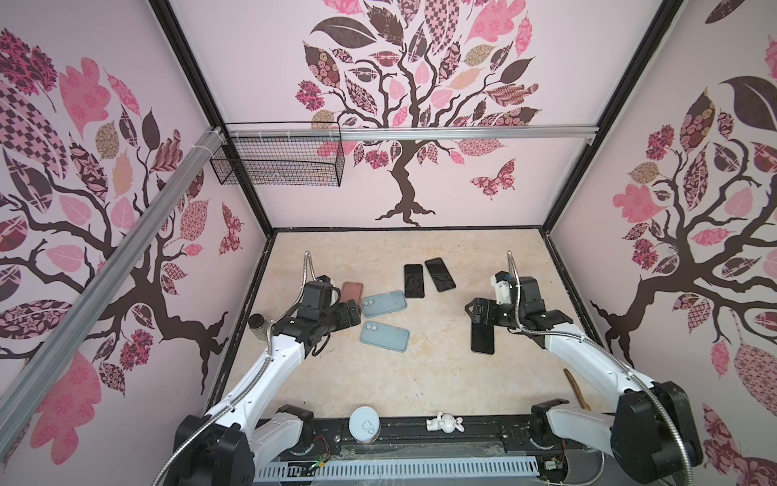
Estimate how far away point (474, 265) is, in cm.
112.3
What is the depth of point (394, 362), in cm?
88.2
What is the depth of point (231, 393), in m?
0.447
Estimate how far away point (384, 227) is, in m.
1.261
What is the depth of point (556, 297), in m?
1.035
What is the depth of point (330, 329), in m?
0.708
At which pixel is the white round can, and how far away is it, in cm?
(364, 426), 72.1 cm
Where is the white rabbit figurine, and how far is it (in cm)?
(446, 423), 74.6 cm
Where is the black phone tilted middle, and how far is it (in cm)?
(438, 271), 108.3 cm
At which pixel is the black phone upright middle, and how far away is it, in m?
(413, 273), 1.092 m
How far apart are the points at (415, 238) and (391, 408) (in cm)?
64.6
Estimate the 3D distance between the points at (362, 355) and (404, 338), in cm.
13.9
